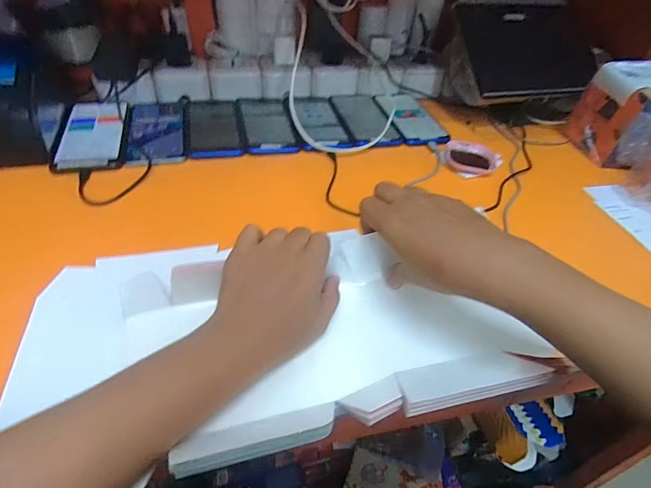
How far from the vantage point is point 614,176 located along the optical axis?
55.6cm

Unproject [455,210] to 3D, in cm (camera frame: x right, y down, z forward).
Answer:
(9.0, -2.3, 27.0)

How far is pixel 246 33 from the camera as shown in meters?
0.677

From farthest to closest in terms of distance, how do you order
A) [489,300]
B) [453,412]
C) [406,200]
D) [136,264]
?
[453,412], [136,264], [406,200], [489,300]

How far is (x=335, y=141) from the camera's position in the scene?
1.820 feet

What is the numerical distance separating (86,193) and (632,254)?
0.640m

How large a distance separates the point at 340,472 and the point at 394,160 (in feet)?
2.353

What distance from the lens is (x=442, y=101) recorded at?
2.273ft

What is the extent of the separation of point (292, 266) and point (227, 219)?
0.198m

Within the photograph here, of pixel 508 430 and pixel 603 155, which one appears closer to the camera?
pixel 603 155

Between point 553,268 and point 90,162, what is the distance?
508 millimetres

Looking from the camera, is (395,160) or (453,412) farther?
(453,412)

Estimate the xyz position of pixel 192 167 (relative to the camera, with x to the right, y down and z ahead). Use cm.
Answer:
(-17.0, -9.9, 50.4)

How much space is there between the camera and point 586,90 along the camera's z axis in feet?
1.966

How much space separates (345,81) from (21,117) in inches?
18.15

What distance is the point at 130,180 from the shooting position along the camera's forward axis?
1.563 ft

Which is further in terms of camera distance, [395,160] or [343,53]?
[343,53]

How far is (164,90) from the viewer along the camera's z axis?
0.617 m

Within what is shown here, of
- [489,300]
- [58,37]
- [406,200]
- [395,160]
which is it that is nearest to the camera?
[489,300]

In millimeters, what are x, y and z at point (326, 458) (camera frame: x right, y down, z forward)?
(4, 489, 895)

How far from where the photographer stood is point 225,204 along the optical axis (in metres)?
0.475

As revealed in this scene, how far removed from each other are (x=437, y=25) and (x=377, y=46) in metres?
0.173

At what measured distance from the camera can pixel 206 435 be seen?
237 mm
